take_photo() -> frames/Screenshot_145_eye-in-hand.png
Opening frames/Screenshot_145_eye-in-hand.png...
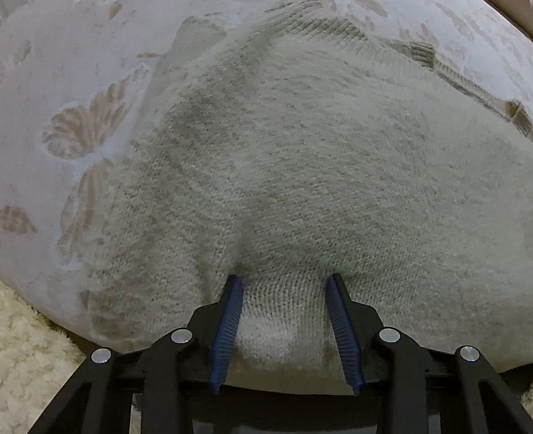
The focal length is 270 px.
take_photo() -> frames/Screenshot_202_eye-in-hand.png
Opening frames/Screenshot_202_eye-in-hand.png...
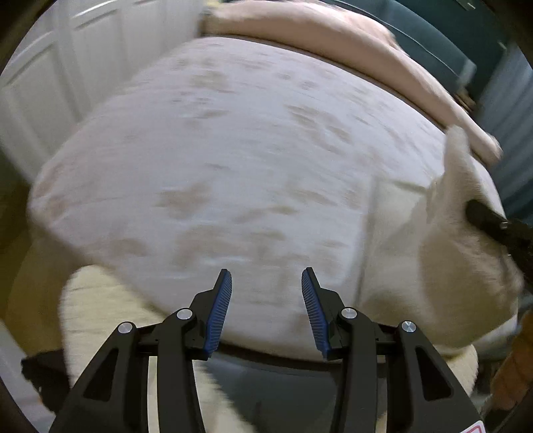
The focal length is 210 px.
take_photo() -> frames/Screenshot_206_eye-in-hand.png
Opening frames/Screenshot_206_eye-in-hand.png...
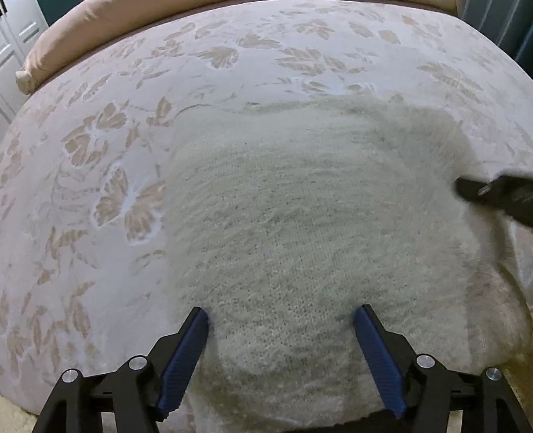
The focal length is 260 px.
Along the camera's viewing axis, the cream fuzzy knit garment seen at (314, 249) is 124 mm out.
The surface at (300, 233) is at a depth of 128 mm.
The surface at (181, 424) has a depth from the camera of 141 mm.
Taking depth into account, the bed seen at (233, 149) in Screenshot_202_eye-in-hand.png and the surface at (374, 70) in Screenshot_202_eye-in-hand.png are 764 mm apart.
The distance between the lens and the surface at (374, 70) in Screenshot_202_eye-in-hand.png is 579 mm.
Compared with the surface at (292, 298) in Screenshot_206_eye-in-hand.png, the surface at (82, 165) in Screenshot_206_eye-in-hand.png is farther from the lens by 161 mm.
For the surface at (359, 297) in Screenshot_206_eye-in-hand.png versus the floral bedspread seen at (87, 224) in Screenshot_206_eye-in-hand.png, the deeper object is the floral bedspread seen at (87, 224) in Screenshot_206_eye-in-hand.png.
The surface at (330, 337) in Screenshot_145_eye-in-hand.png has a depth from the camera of 113 mm.
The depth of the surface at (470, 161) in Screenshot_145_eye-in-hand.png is 138 mm.
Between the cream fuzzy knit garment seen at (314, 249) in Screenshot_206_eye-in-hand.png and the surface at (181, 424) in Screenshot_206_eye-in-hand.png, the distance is 170 mm.
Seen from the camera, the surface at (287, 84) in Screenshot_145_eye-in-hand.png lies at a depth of 139 mm.
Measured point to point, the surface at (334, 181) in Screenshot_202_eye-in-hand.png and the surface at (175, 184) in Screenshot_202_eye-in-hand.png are 226 mm apart.
